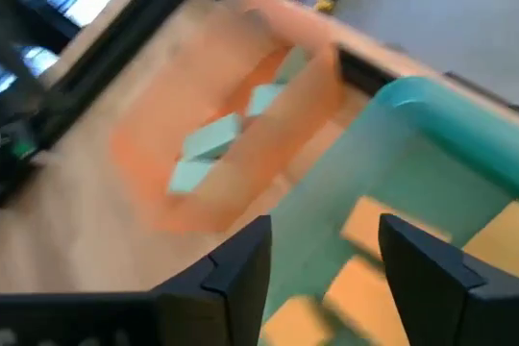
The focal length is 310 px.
If the tan wooden block @ (358, 296) and the teal block @ (209, 140) swapped places, on which side of the tan wooden block @ (358, 296) would the teal block @ (209, 140) then be in the image, left or right? Right.
Camera's view: is rightward or leftward the way to push the teal block @ (209, 140) so it ends up touching the tan wooden block @ (358, 296)? Rightward.
If y counts upward from the bottom of the image, does min(y of the teal block @ (209, 140), y of the tan wooden block @ (358, 296)) equal the y of the teal block @ (209, 140)? No.
